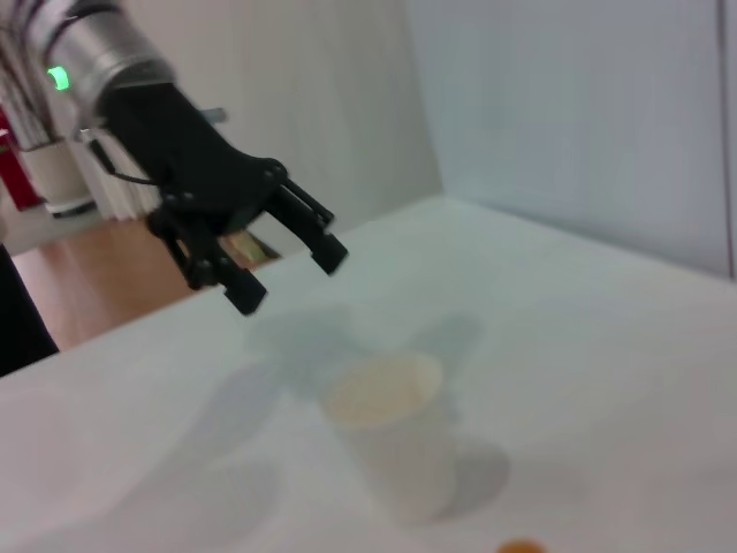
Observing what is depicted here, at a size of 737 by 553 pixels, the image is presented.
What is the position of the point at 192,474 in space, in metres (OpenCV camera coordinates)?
(-0.130, 0.139, 0.499)

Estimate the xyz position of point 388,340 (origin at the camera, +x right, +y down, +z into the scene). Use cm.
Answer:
(1.1, 5.2, 58.7)

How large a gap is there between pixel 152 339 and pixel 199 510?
11.56 inches

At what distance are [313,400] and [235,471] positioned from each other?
0.269 ft

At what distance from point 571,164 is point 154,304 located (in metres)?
1.91

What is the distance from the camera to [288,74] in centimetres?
160.9

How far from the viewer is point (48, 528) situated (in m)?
0.49

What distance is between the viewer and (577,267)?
1.992 ft

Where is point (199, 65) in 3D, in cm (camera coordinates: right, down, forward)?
(-52.8, -64.0, 210.4)

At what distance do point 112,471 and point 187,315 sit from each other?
0.807 feet

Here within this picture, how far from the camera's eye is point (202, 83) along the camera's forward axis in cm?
216.5

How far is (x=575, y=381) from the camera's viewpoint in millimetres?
473

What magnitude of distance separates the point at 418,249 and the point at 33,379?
410 millimetres

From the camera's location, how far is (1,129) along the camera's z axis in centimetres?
353.6

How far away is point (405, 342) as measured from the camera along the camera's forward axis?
0.58 meters

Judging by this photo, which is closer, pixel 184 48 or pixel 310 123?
pixel 310 123

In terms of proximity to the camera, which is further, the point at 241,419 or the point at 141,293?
the point at 141,293

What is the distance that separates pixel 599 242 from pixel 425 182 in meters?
0.65

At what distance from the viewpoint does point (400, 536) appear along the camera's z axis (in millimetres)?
396

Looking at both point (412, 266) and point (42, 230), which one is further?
point (42, 230)

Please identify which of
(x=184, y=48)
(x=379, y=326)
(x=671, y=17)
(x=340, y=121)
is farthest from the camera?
(x=184, y=48)

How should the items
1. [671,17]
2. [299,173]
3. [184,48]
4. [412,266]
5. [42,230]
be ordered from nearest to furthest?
1. [671,17]
2. [412,266]
3. [299,173]
4. [184,48]
5. [42,230]

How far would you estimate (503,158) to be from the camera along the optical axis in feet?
2.40
